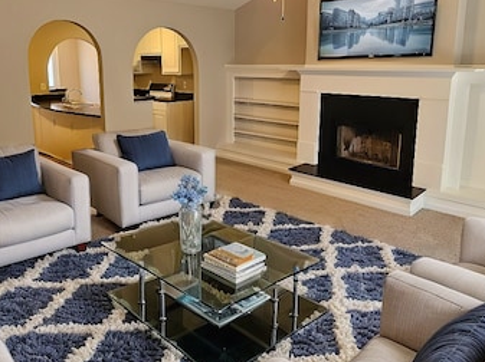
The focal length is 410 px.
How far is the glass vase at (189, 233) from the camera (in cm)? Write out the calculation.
Endpoints: (190, 206), (190, 255)
True size ≈ 28.6 cm
Size in the image = 255 - 206 = 49 px
Distance = focal length · true size / size in the image = 410 · 28.6 / 49 = 239.3 cm
